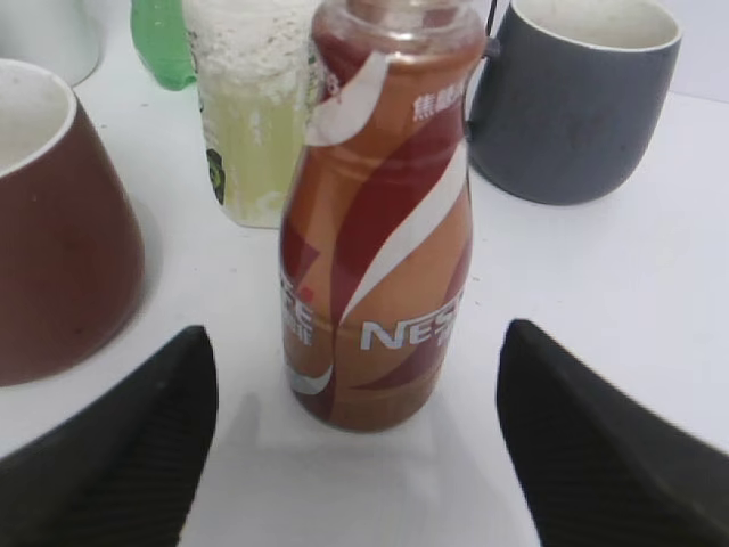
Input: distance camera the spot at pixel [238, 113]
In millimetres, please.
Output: 216 mm
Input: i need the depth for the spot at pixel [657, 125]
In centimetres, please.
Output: 34.7 cm
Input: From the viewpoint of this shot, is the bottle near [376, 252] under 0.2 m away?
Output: yes
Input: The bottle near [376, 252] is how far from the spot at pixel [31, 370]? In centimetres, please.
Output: 13.0 cm
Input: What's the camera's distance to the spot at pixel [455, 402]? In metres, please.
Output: 0.200 m
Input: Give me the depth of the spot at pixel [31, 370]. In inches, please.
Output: 7.3 in
